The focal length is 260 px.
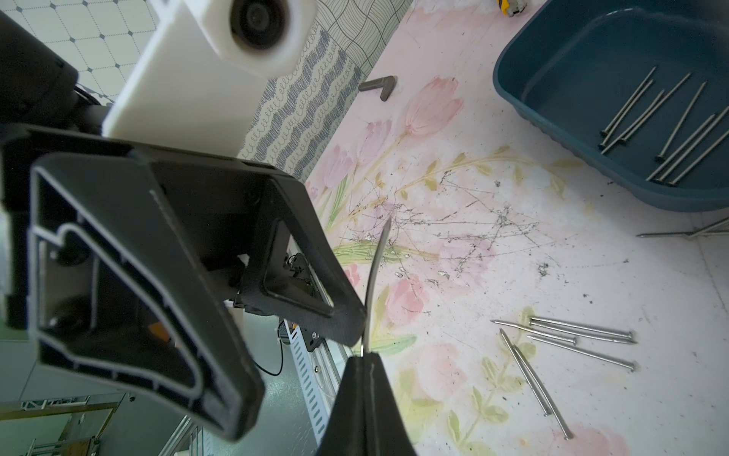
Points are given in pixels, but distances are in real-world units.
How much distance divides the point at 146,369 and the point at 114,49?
614 millimetres

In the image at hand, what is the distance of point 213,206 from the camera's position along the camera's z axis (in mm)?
111

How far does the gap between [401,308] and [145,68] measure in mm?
354

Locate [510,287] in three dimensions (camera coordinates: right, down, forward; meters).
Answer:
(0.167, 0.067, 0.284)

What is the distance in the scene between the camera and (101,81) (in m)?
0.454

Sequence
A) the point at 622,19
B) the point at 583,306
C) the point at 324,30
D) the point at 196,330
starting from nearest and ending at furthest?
the point at 196,330, the point at 583,306, the point at 622,19, the point at 324,30

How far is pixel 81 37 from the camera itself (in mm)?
419

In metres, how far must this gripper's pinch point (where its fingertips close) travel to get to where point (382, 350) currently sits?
0.305

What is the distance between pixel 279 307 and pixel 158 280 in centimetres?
7.0

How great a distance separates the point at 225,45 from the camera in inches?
3.46

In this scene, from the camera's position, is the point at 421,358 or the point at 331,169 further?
the point at 331,169

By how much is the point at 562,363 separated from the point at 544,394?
32 millimetres

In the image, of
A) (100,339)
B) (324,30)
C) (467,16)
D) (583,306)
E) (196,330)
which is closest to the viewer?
(196,330)

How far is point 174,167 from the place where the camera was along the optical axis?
0.305 feet

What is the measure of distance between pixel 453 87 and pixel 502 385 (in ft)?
1.318

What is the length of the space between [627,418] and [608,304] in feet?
0.268

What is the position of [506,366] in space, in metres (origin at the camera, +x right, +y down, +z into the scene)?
(0.152, 0.140, 0.266)

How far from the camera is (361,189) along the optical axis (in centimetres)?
51.3

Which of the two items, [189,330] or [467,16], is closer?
[189,330]

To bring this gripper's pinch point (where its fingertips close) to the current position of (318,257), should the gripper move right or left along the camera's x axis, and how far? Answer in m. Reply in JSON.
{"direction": "left", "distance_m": 0.019}

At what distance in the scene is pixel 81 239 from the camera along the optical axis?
7.0 centimetres

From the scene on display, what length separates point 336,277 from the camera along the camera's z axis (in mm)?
105

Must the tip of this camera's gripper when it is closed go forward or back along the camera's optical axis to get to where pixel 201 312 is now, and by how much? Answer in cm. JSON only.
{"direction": "back", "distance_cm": 3.3}

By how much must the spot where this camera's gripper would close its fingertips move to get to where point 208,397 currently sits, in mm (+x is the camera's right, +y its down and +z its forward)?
(-37, -11, -34)

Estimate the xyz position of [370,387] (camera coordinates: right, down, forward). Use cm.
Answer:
(0.3, 4.5, 7.5)

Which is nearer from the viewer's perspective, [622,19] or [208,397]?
[208,397]

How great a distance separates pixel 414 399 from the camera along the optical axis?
0.321 meters
